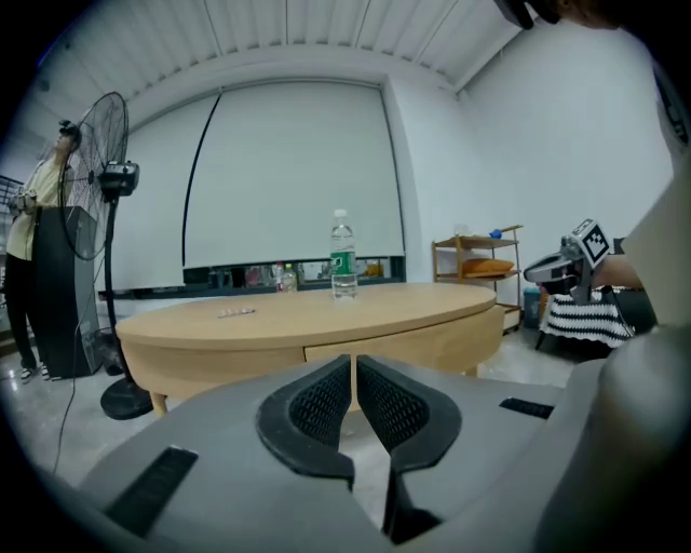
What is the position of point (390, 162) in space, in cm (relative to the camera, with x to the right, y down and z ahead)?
(35.0, -98.2, 123.2)

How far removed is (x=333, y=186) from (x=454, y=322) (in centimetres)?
121.5

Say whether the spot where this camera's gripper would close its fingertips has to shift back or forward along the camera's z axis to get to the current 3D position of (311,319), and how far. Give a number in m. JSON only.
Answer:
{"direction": "forward", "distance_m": 0.141}

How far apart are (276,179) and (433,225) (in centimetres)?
119.7

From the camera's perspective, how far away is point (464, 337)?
23.2 centimetres

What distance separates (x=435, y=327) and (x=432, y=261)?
3.264 ft

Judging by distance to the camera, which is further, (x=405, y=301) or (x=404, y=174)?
(x=404, y=174)

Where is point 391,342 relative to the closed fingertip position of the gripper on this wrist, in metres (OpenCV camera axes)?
(0.048, 0.037, 0.097)

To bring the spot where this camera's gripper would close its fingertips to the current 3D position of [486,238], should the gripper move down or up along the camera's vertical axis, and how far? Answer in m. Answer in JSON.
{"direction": "up", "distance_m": 0.285}

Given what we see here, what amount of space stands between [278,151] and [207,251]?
36.43 inches

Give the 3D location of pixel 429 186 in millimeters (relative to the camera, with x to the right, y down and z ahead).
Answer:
(600, -678, 1079)

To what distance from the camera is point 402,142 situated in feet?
3.628

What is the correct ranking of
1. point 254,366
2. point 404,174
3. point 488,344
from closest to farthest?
point 254,366
point 488,344
point 404,174

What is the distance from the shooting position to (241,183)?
3.273ft

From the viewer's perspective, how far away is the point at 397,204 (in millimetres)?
1253

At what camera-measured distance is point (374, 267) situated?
1.416 meters

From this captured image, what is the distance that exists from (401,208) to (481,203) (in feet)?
2.644

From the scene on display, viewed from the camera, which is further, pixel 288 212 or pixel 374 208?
pixel 374 208

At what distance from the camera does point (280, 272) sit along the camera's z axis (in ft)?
3.372

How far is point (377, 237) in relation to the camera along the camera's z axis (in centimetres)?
121.9

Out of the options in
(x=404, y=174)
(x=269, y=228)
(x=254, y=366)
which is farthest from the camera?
(x=404, y=174)

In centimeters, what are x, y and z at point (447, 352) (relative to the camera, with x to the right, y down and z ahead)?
(15.7, 12.4, 22.7)

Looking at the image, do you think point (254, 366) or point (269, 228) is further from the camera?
point (269, 228)

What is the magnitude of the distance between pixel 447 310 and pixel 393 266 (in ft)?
3.996

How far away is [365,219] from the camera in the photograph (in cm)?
119.6

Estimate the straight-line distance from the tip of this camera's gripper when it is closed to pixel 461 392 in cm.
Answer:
6.8

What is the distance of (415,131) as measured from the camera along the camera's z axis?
1057 millimetres
